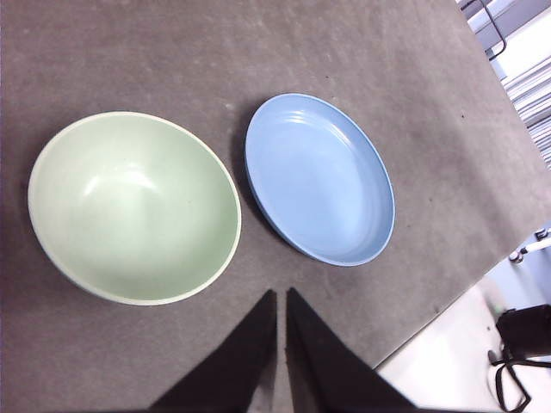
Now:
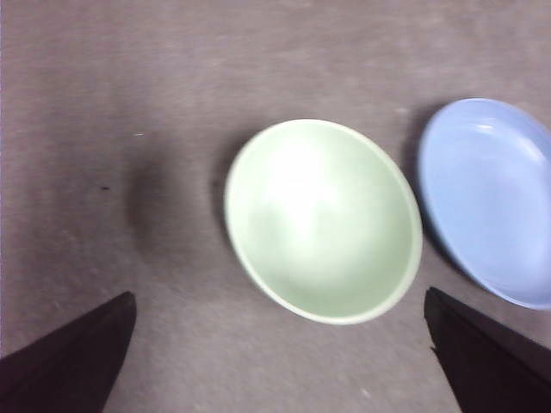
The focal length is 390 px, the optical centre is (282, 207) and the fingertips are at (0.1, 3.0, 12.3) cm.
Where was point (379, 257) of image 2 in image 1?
[209, 240]
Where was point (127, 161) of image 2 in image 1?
out of view
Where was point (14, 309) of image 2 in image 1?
out of view
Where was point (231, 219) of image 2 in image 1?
[36, 219]
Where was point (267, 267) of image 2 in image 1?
[89, 264]
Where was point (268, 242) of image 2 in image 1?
[89, 239]
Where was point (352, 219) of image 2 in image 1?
[182, 208]
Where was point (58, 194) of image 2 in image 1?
out of view
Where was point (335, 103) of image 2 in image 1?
[160, 99]
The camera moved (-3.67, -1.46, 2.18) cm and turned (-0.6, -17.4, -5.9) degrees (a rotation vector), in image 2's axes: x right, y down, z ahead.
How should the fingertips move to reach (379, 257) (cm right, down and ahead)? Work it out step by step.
In image 1: (209, 240)
Lens distortion: small
With the camera's turn undone = (209, 240) rotated by (0.6, 17.4, 5.9) degrees = (326, 234)
Parallax in x = 326 - 379 = -53 px
Pixels from centre = 326 - 282 = 44 px
Depth = (focal length × move right - pixels from centre × move ahead) / parallax = (390 × (-3.67) - 44 × 2.18) / (-53) = (-1431.3 - 95.92) / (-53) = -1527.22 / (-53) = 28.8 cm
Right of the camera = (x - centre x) × depth / focal length = (379 - 282) × 28.8 / 390 = 7.2 cm
Down from the camera = (y - centre y) × depth / focal length = (257 - 207) × 28.8 / 390 = 3.7 cm
From the fingertips = (right, down, depth) - fingertips = (7.2, 3.7, 28.8) - (0.1, 3.0, 12.3) = (7.1, 0.7, 16.5) cm
Between the fingers? no
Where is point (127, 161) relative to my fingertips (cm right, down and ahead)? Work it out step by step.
In image 1: out of view, so can't triangulate
Estimated depth ≈ 27.7 cm
Right of the camera = (x - centre x) × depth / focal length = (127 - 282) × 27.7 / 390 = -11.0 cm
Down from the camera = (y - centre y) × depth / focal length = (161 - 207) × 27.7 / 390 = -3.3 cm
From the fingertips = (right, down, depth) - fingertips = (-11.0, -3.3, 27.7) - (0.1, 3.0, 12.3) = (-11.1, -6.3, 15.4) cm
Between the fingers? no
